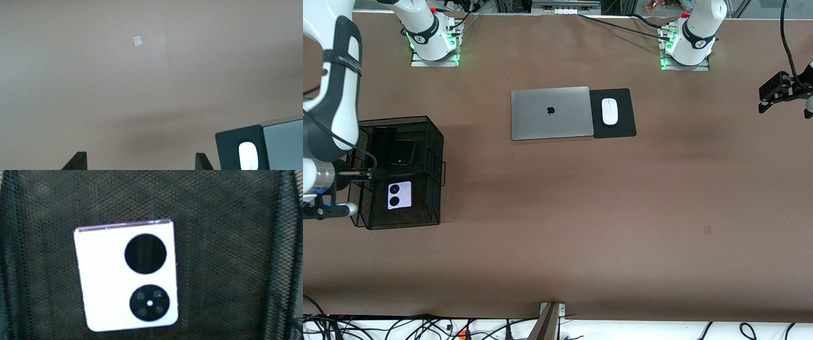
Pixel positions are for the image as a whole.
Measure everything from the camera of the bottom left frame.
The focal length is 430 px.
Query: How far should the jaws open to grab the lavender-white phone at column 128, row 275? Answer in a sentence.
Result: The lavender-white phone at column 128, row 275 is roughly 7.3 centimetres across.
